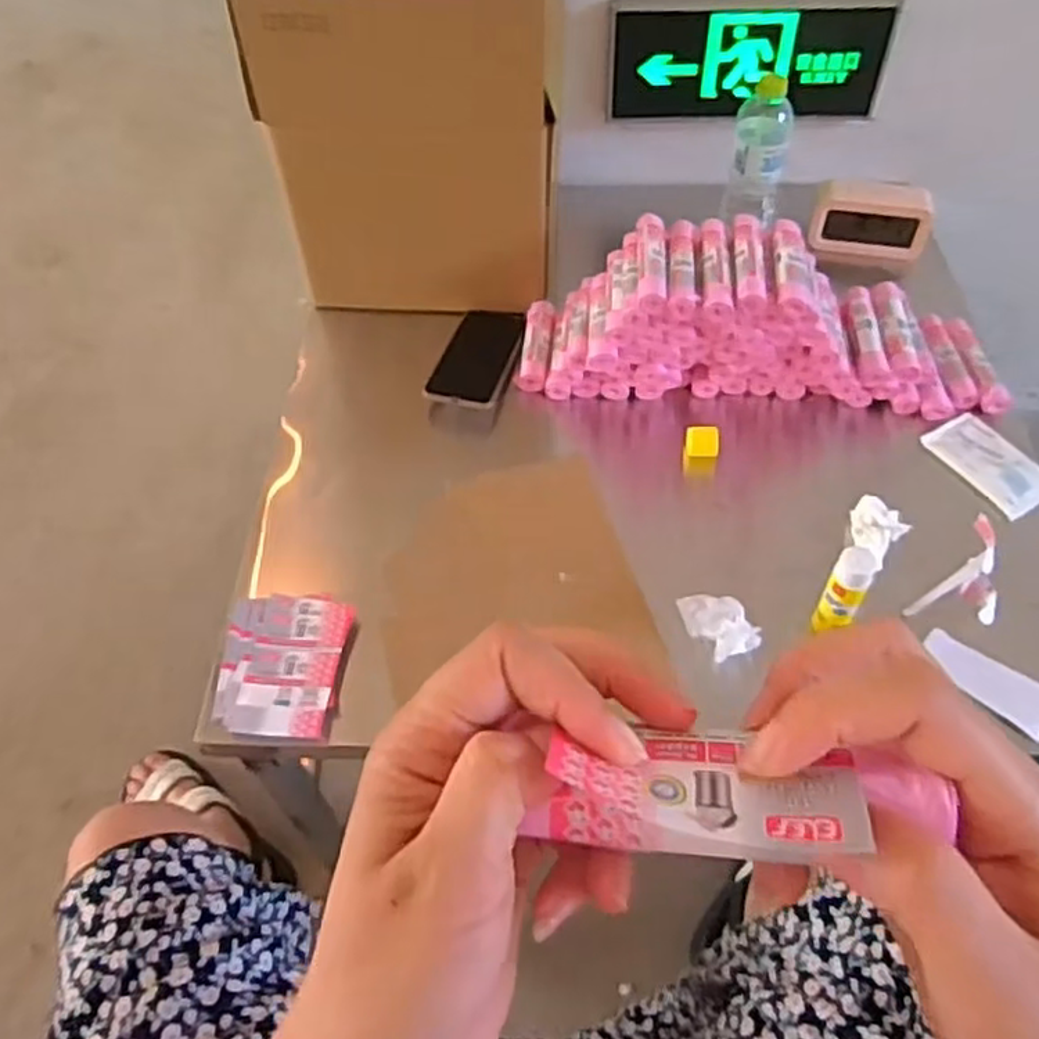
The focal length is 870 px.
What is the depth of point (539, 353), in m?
1.013
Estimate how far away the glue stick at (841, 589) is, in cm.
73.0
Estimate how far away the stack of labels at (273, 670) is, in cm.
74.9
